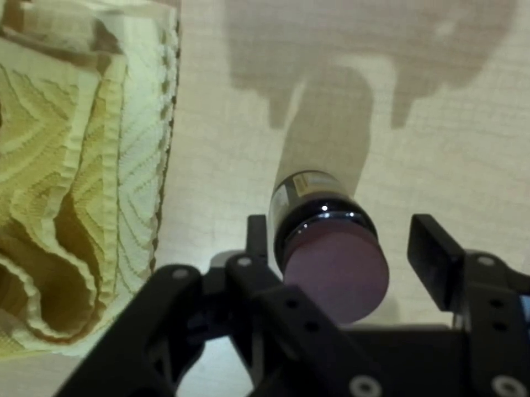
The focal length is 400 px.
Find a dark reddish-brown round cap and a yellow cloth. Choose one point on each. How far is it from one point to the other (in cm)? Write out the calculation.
Dark reddish-brown round cap: at (332, 258), depth ≈ 14.6 cm
Yellow cloth: at (20, 103), depth ≈ 17.6 cm
Offset in the image plane ≈ 14.5 cm
Depth offset = 17.6 − 14.6 = 3.0 cm
Straight-line distance = √(offset in the image plane² + depth offset²) = √(14.5² + 3.0²) = 14.8 cm
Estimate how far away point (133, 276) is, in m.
0.222
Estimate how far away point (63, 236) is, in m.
0.210
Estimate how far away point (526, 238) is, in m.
0.250
